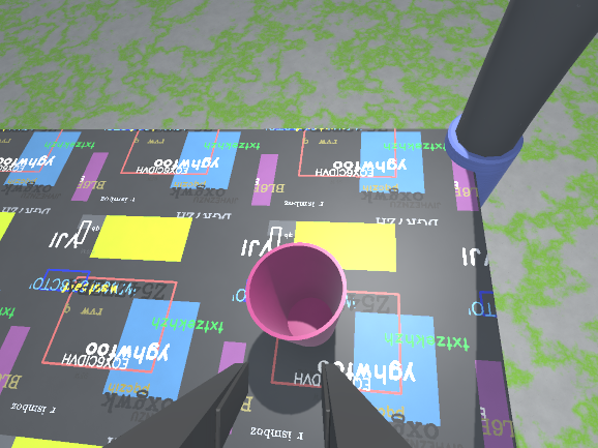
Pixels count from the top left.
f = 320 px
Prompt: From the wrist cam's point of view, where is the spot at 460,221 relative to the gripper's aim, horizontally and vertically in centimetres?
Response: The sideways and vertical offset from the gripper's axis to the spot at 460,221 is 18.5 centimetres to the right and 8.7 centimetres up.

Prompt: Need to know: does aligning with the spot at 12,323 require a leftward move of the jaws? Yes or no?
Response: Yes.

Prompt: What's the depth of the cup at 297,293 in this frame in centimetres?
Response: From the lens, the cup at 297,293 is about 33.4 centimetres away.

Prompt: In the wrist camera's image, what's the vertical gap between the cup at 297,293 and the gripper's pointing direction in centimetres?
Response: For the arm to point straight at the cup at 297,293, its up/down shift in the gripper's own frame is 0.9 centimetres up.

